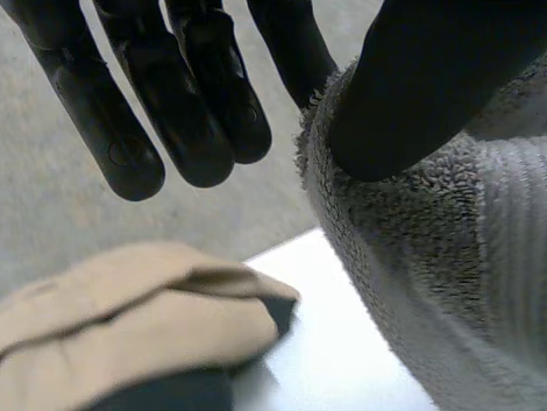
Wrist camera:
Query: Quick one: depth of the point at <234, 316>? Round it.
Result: 32cm
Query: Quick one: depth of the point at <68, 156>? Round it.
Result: 54cm
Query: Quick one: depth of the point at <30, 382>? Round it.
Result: 25cm
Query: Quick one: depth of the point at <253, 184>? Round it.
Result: 62cm
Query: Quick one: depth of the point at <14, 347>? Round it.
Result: 27cm
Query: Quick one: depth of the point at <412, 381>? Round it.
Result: 32cm
